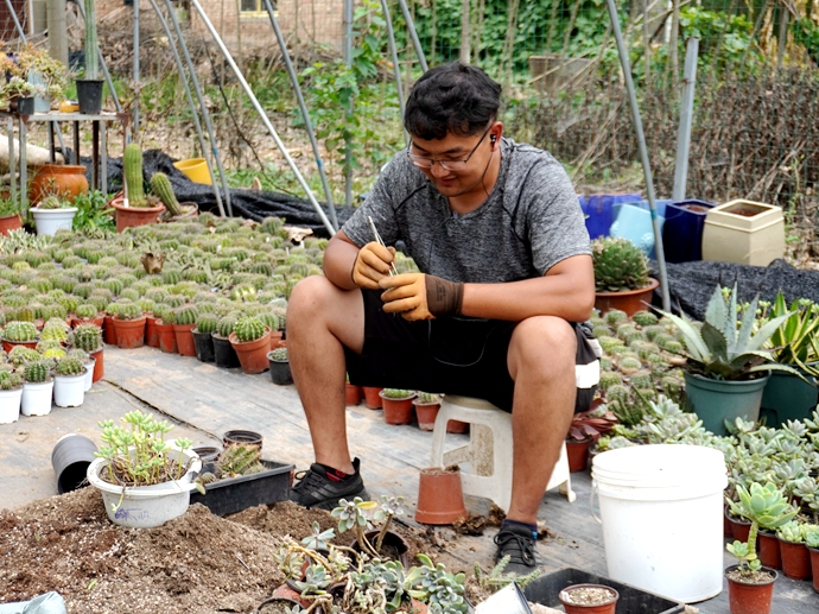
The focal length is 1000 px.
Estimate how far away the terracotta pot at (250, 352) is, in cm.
466.4
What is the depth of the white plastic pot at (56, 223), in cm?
758.6
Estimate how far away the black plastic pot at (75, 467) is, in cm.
321.7
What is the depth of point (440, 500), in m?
3.014
